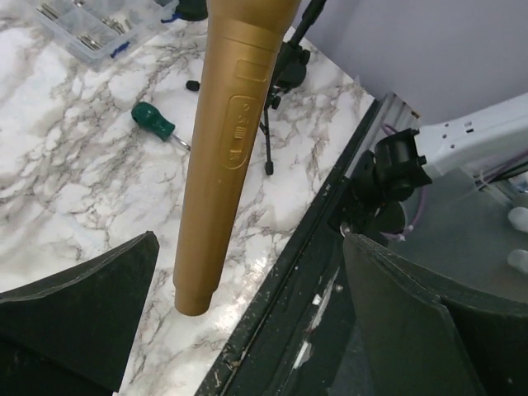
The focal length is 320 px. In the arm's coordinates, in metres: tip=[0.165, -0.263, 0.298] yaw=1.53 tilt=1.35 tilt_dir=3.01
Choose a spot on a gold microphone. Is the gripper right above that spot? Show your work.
Gold microphone: pixel (246, 32)
Going straight down, the gripper lands at: (216, 273)
Gap right in the picture ≈ -0.021 m (measured in the arm's xy plane; from this camera angle, the point appears right of the landing spot)
Gap up in the picture ≈ 0.079 m
Picture right, in the arm's axes = (cos(yaw), sin(yaw)) = (cos(1.53), sin(1.53)) = (0.041, 0.999)
Picture up, in the arm's axes = (-sin(yaw), cos(yaw)) = (-0.999, 0.041)
Move = gap right × picture right + gap up × picture up = -0.021 × (0.041, 0.999) + 0.079 × (-0.999, 0.041) = (-0.080, -0.018) m
New position = tip + move = (0.165, -0.263) + (-0.080, -0.018) = (0.085, -0.281) m
Distance to move = √((-0.080)² + (-0.018)²) = 0.082 m
Lined up (within 0.02 m)? 0.082 ≥ 0.02, so no
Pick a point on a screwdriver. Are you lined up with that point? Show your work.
Screwdriver: pixel (147, 115)
Going straight down, the gripper lands at: (216, 273)
Gap right in the picture ≈ -0.066 m
Gap up in the picture ≈ 0.252 m
Picture right, in the arm's axes = (cos(yaw), sin(yaw)) = (cos(1.53), sin(1.53)) = (0.041, 0.999)
Picture up, in the arm's axes = (-sin(yaw), cos(yaw)) = (-0.999, 0.041)
Move = gap right × picture right + gap up × picture up = -0.066 × (0.041, 0.999) + 0.252 × (-0.999, 0.041) = (-0.254, -0.056) m
New position = tip + move = (0.165, -0.263) + (-0.254, -0.056) = (-0.089, -0.319) m
Distance to move = √((-0.254)² + (-0.056)²) = 0.260 m
Lined up (within 0.02 m)? 0.260 ≥ 0.02, so no
